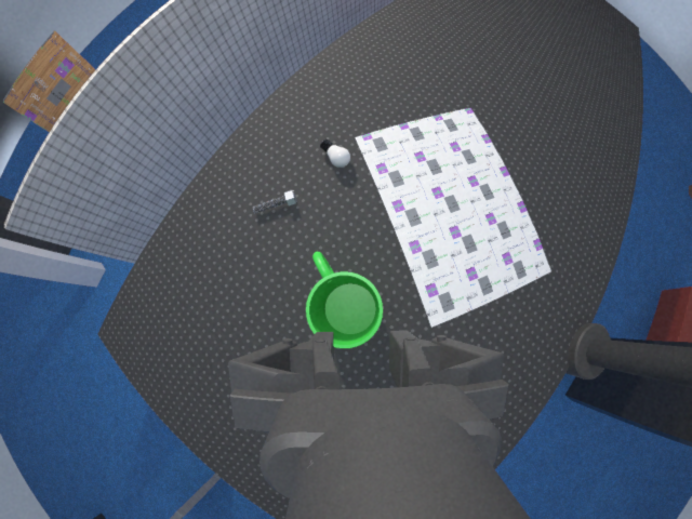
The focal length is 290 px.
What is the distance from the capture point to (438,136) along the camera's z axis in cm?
40.6

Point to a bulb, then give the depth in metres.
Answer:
[335,154], 0.381 metres

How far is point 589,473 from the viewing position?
2.967 ft

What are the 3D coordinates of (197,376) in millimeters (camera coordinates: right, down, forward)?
(-225, 177, 372)

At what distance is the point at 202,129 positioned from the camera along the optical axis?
72.2 cm

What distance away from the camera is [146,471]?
1.084 meters

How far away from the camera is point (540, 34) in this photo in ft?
1.453

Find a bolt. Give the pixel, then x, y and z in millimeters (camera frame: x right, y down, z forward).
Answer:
(277, 202), at (-96, -79, 390)

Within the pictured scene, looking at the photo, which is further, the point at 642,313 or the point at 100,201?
the point at 642,313

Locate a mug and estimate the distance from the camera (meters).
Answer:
[343, 306], 0.371 meters

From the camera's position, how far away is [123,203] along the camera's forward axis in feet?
2.059

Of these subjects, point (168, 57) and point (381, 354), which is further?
point (168, 57)

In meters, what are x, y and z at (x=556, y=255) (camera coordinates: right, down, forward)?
(0.324, -0.006, 0.363)

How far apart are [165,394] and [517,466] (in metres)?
1.516

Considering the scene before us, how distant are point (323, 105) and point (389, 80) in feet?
0.412

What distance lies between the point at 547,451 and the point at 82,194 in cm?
207.2

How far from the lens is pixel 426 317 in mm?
365

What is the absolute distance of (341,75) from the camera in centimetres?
43.9

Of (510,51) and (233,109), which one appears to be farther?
(233,109)

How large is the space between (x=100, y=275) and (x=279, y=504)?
1668 mm
